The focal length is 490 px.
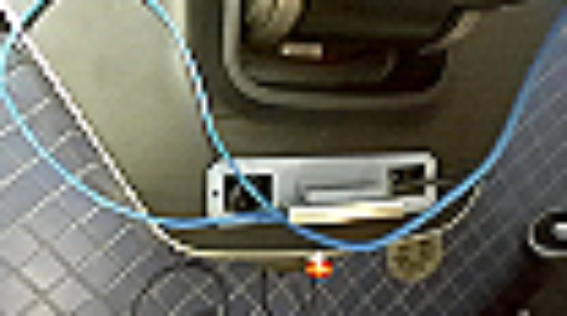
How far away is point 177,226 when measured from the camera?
383 millimetres

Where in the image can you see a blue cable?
(133, 79)

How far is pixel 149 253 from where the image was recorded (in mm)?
739

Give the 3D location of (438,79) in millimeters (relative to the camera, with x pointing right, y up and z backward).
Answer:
(138, 71, -437)

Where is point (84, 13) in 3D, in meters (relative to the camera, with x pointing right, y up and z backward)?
(-0.142, 0.103, -0.341)

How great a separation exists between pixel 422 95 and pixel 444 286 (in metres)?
0.67

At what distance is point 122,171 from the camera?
36.1 cm

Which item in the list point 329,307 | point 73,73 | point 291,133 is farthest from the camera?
point 329,307

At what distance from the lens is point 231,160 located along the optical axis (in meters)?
0.36

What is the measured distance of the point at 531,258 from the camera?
1074 mm

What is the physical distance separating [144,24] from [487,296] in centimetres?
95.1

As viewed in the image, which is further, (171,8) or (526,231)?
(526,231)

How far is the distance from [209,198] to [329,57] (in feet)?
0.60

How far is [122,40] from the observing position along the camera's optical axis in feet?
1.16

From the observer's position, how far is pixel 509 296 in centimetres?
106.8

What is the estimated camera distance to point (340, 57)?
1.540 ft

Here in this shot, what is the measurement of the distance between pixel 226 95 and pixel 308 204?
0.360 feet

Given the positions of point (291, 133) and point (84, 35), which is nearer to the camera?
point (84, 35)
